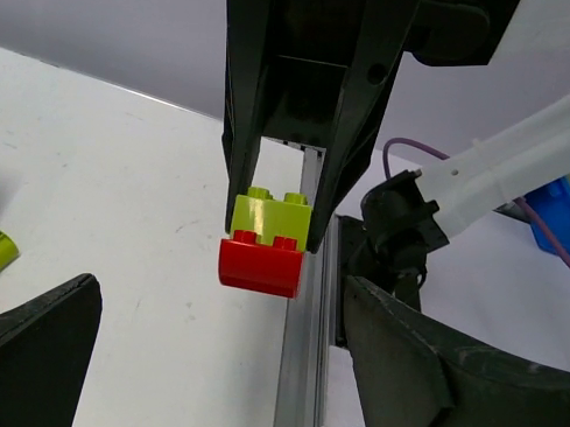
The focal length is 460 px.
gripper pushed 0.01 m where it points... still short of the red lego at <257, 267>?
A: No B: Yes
B

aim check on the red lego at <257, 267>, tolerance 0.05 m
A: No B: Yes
B

